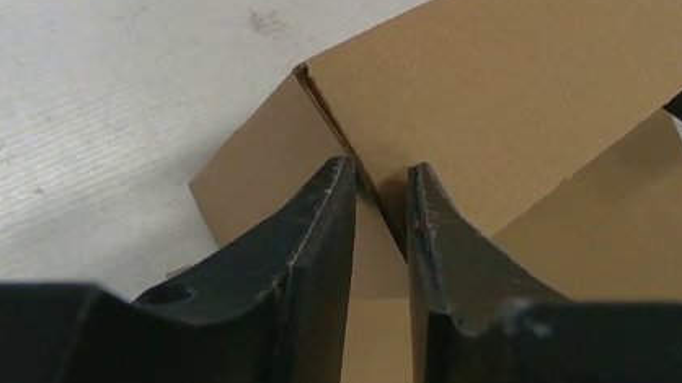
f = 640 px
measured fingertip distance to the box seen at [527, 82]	5cm.
